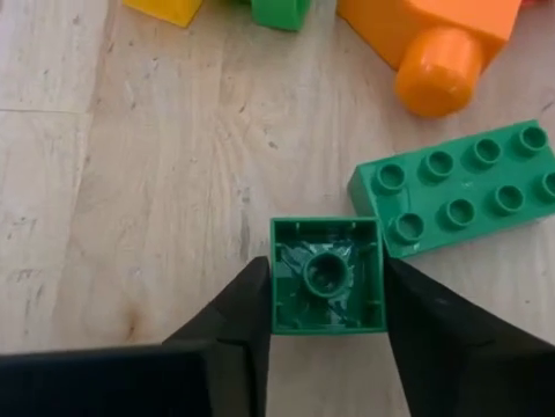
- farther item, the small green square brick @ (325, 276) vs pixel (463, 246): pixel (463, 246)
- estimated 3D distance, the flat green eight-stud brick @ (465, 184) to the small green square brick @ (325, 276): 52 millimeters
- range to the flat green eight-stud brick @ (465, 184): 113 millimeters
- depth to pixel (422, 338): 76 millimeters
- distance between pixel (463, 246) and pixel (71, 304): 133 millimeters
- spatial distance pixel (251, 194) to pixel (422, 338): 77 millimeters
- distance camera to pixel (251, 194): 134 millimeters
- pixel (304, 114) / pixel (146, 187) distance: 63 millimeters
